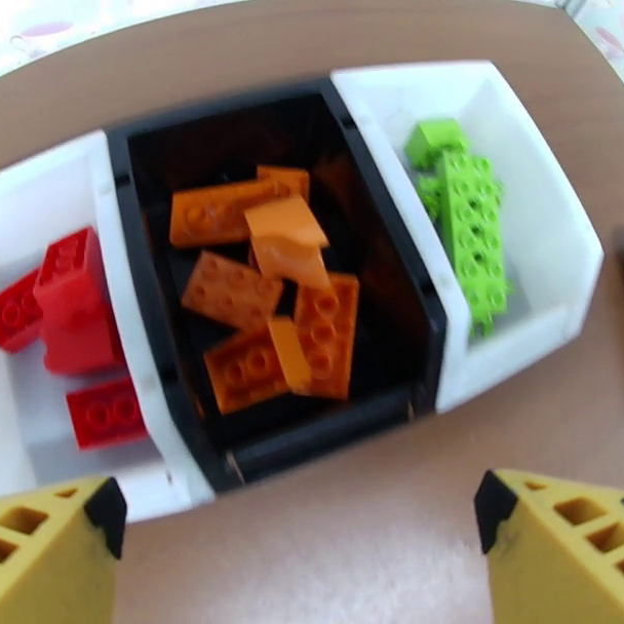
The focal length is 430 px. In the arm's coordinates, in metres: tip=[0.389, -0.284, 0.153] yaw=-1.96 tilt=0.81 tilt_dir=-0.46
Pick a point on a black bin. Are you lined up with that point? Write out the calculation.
Black bin: pixel (321, 429)
Going straight down, the gripper lands at: (277, 474)
Gap right in the picture ≈ 0.020 m
Gap up in the picture ≈ 0.022 m
Picture right, in the arm's axes = (cos(yaw), sin(yaw)) = (cos(-1.96), sin(-1.96)) = (-0.379, -0.925)
Picture up, in the arm's axes = (-sin(yaw), cos(yaw)) = (0.925, -0.379)
Move = gap right · picture right + gap up · picture up = 0.020 · (-0.379, -0.925) + 0.022 · (0.925, -0.379) = (0.013, -0.027) m
New position = tip + move = (0.389, -0.284) + (0.013, -0.027) = (0.402, -0.311) m
Distance to move = √(0.013² + (-0.027)²) = 0.030 m
Lined up (within 0.02 m)? 0.030 ≥ 0.02, so no
